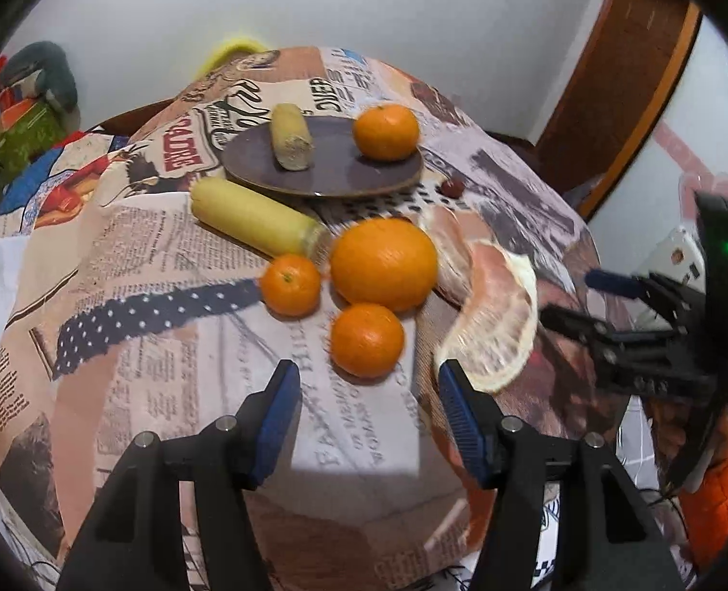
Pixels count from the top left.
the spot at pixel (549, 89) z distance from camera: 150 centimeters
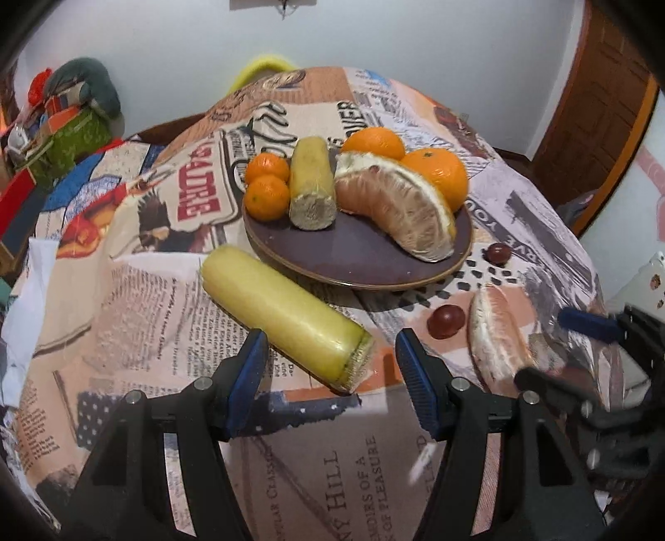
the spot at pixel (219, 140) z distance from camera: 26 centimeters
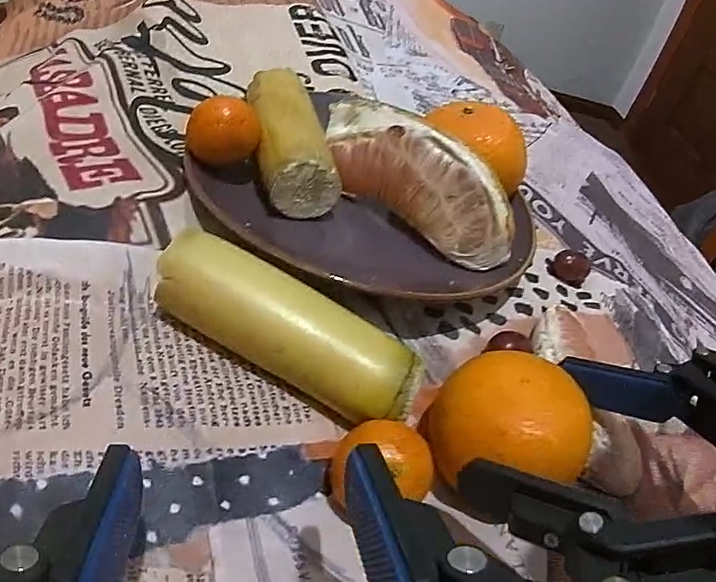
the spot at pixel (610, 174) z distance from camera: 44 centimeters
